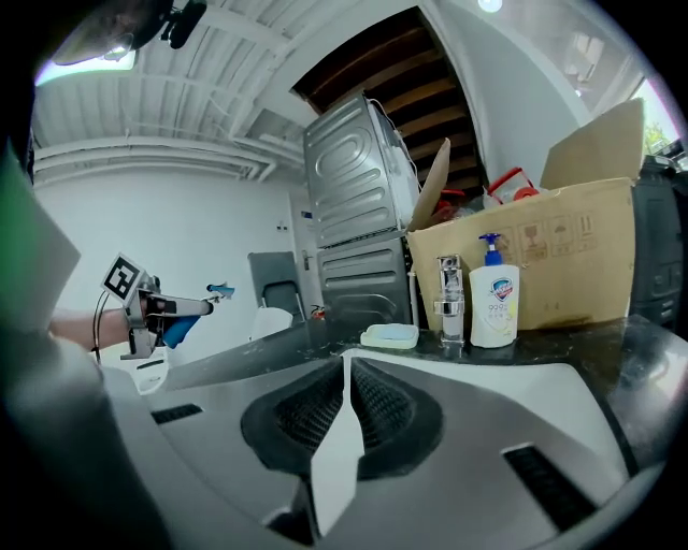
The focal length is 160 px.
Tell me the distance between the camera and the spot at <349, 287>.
Looks like 829 mm.
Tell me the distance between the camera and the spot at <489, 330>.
Looks like 226 mm.
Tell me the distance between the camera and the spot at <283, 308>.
Looks like 2059 mm.
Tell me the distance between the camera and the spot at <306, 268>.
Looks like 2664 mm.
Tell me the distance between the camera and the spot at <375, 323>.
Looks like 764 mm.
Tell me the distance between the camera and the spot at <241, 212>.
Looks like 1892 mm.
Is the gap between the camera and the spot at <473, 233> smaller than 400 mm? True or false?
True
